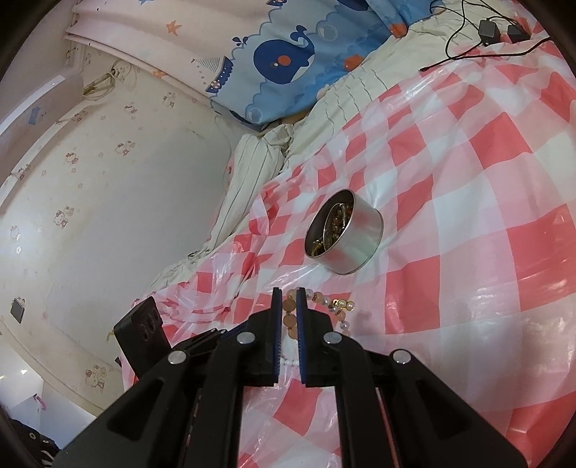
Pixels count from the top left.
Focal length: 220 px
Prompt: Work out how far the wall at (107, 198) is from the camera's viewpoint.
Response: Looks like 84.1 centimeters.

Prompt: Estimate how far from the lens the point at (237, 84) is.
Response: It's about 78.7 centimeters away.

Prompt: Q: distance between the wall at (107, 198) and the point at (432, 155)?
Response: It comes to 127.9 centimeters.

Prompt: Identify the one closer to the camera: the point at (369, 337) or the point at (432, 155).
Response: I'd say the point at (369, 337).

